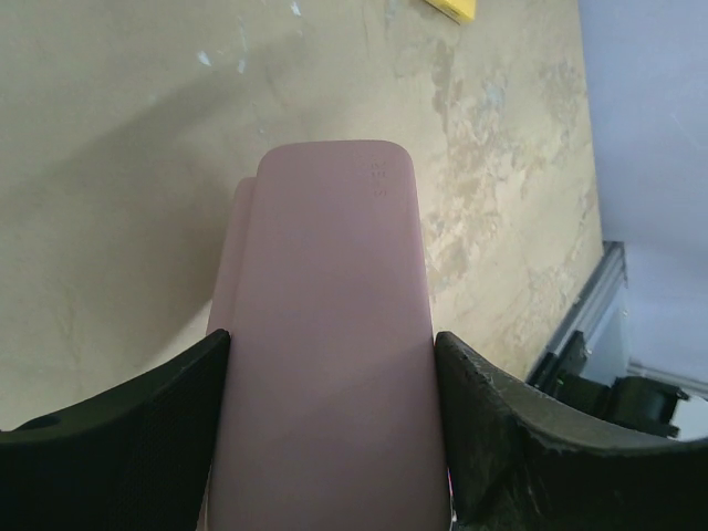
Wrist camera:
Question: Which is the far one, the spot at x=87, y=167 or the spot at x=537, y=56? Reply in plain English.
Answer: In this photo, of the spot at x=87, y=167 and the spot at x=537, y=56, the more distant one is the spot at x=537, y=56.

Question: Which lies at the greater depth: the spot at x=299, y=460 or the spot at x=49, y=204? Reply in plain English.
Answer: Between the spot at x=299, y=460 and the spot at x=49, y=204, the one lying at greater depth is the spot at x=49, y=204.

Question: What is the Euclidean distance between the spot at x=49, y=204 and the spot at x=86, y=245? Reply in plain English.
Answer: A string stretched from the spot at x=49, y=204 to the spot at x=86, y=245 would measure 23mm.

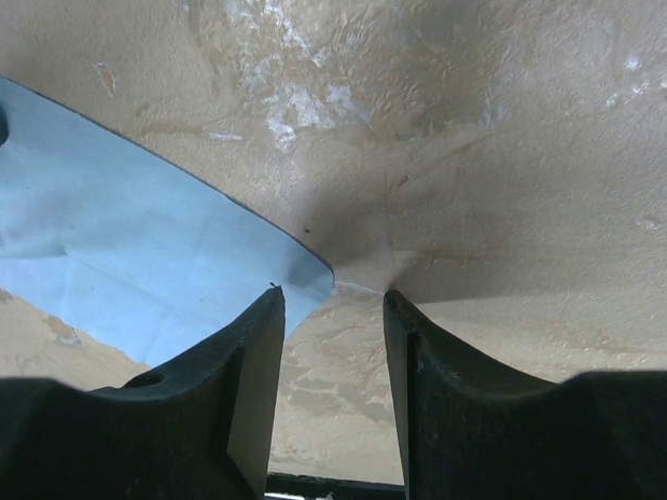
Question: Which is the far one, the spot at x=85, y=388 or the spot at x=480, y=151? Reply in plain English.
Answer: In this photo, of the spot at x=85, y=388 and the spot at x=480, y=151, the more distant one is the spot at x=85, y=388.

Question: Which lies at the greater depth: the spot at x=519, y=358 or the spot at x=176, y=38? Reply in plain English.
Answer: Between the spot at x=519, y=358 and the spot at x=176, y=38, the one lying at greater depth is the spot at x=519, y=358.

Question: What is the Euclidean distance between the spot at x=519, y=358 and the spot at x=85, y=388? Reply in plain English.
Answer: A string stretched from the spot at x=519, y=358 to the spot at x=85, y=388 would measure 263mm.

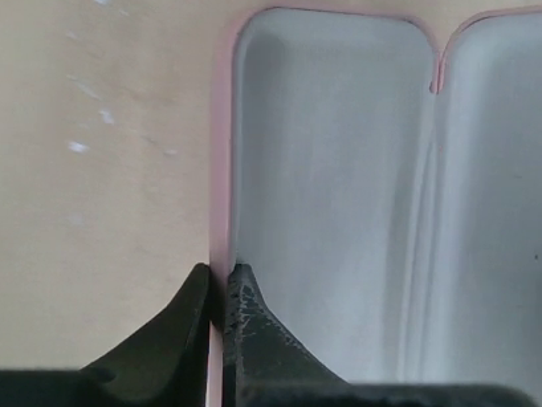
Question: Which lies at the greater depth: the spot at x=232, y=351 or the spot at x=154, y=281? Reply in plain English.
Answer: Between the spot at x=232, y=351 and the spot at x=154, y=281, the one lying at greater depth is the spot at x=154, y=281.

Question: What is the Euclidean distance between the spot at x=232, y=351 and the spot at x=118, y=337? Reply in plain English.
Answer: A string stretched from the spot at x=232, y=351 to the spot at x=118, y=337 would measure 198mm.

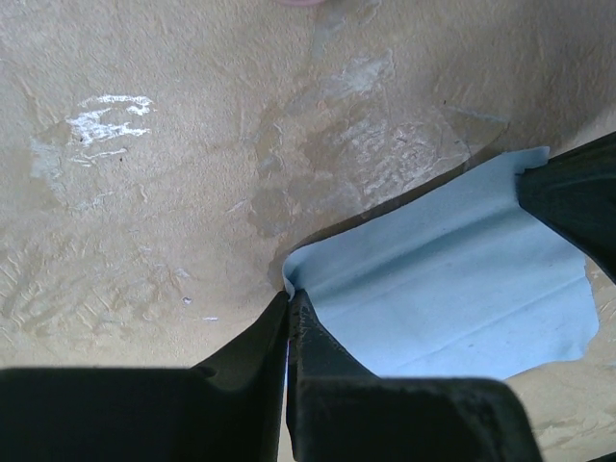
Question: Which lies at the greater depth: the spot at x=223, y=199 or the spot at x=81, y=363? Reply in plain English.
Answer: Between the spot at x=223, y=199 and the spot at x=81, y=363, the one lying at greater depth is the spot at x=81, y=363.

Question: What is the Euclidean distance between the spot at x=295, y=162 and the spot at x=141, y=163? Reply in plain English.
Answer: A string stretched from the spot at x=295, y=162 to the spot at x=141, y=163 would measure 48mm.

